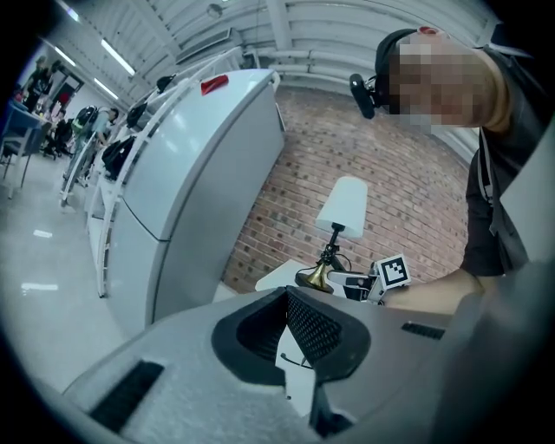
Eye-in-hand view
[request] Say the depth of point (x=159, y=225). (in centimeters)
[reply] 32.5 cm
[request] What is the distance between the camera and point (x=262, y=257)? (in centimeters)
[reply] 86.2 cm
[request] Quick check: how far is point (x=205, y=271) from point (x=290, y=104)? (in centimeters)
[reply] 163.1 cm
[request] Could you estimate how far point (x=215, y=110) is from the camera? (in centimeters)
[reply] 38.2 cm
